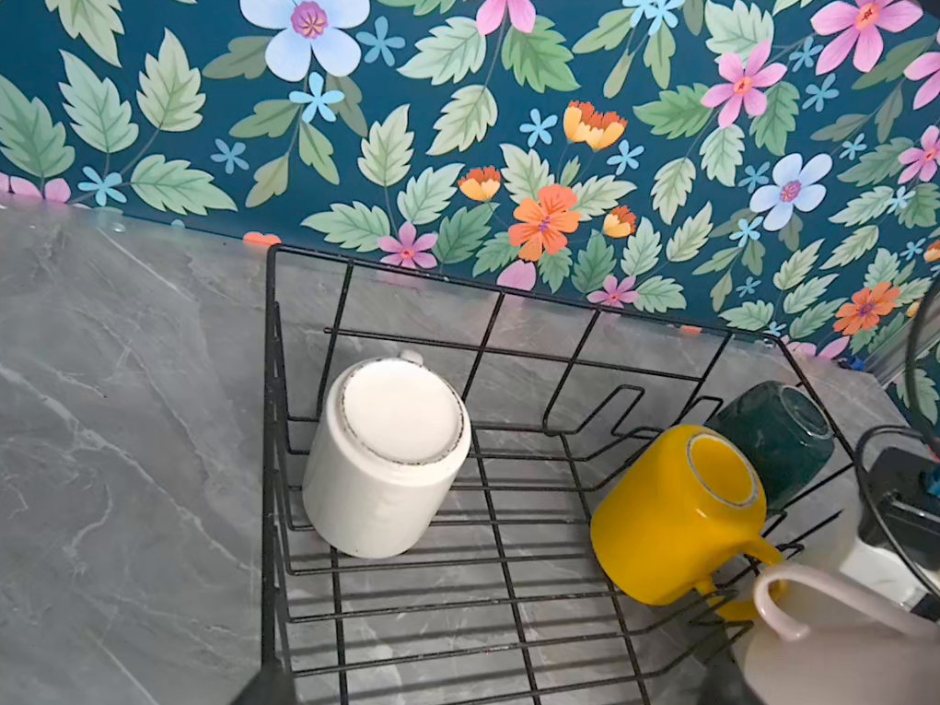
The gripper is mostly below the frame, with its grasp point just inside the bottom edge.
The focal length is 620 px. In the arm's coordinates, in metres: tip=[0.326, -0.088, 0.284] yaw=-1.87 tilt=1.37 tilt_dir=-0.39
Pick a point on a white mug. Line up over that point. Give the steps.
White mug: pixel (392, 429)
Spot straight below the gripper: below the picture
Error right in the picture: about 0.001 m
Error up in the picture: about 0.188 m
Picture right, in the arm's axes = (cos(yaw), sin(yaw)) = (cos(-1.87), sin(-1.87)) = (-0.295, -0.956)
Picture up, in the arm's axes = (-sin(yaw), cos(yaw)) = (0.956, -0.295)
Move = error right * picture right + error up * picture up = 0.001 * (-0.295, -0.956) + 0.188 * (0.956, -0.295) = (0.179, -0.056) m
Goal = tip + move = (0.326, -0.088) + (0.179, -0.056) = (0.505, -0.144) m
Length of the move = sqrt(0.179^2 + (-0.056)^2) = 0.188 m
Lined up to begin with (within 0.02 m)? 0.188 >= 0.02, so no
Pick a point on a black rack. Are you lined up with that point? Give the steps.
Black rack: pixel (496, 695)
Spot straight below the gripper: below the picture
Error right in the picture: about 0.105 m
Error up in the picture: about 0.115 m
Picture right, in the arm's axes = (cos(yaw), sin(yaw)) = (cos(-1.87), sin(-1.87)) = (-0.295, -0.956)
Picture up, in the arm's axes = (-sin(yaw), cos(yaw)) = (0.956, -0.295)
Move = error right * picture right + error up * picture up = 0.105 * (-0.295, -0.956) + 0.115 * (0.956, -0.295) = (0.079, -0.134) m
Goal = tip + move = (0.326, -0.088) + (0.079, -0.134) = (0.405, -0.222) m
Length of the move = sqrt(0.079^2 + (-0.134)^2) = 0.156 m
Lined up (within 0.02 m)? 0.156 >= 0.02, so no
